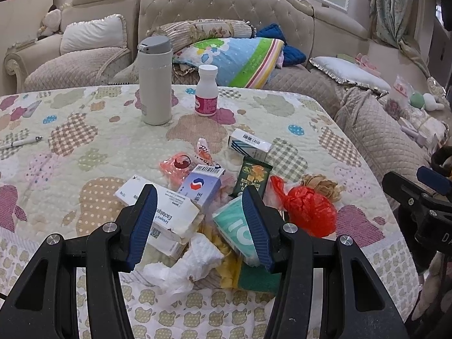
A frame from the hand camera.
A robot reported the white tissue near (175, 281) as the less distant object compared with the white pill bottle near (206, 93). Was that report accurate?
Yes.
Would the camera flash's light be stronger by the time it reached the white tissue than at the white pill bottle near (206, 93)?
Yes.
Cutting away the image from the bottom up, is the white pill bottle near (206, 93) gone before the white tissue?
No.
